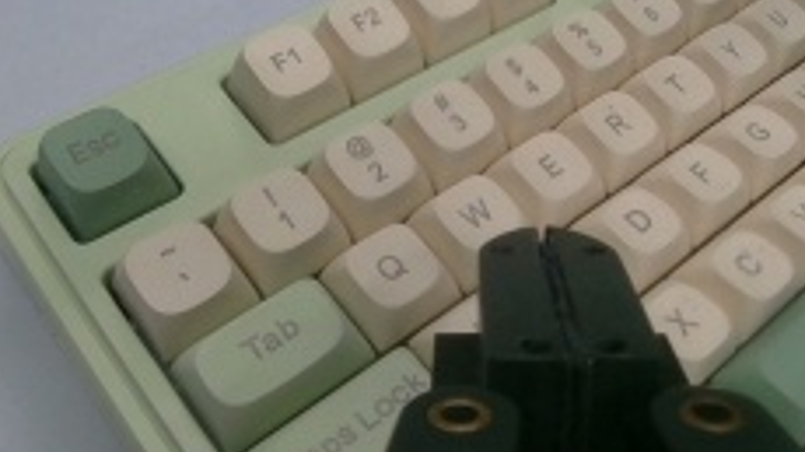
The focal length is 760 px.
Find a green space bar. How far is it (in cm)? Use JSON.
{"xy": [803, 362], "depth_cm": 13.0}
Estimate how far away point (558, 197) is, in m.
0.142
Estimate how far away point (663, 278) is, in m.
0.140
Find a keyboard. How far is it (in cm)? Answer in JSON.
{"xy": [659, 75], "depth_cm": 16.1}
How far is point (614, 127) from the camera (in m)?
0.152
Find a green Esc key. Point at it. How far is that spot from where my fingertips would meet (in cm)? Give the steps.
Where the fingertips would meet: pixel (527, 300), depth ~ 11.4 cm
Green Esc key: pixel (103, 173), depth ~ 12.6 cm
Ahead = object depth - fingertip depth = 12.6 - 11.4 = 1.2 cm
Right of the fingertips ~ -6.9 cm
Down from the fingertips ~ -2.0 cm
Straight-line distance = sqrt(ahead**2 + right**2 + down**2) = sqrt(1.2**2 + (-6.9)**2 + (-2.0)**2) = 7.3 cm
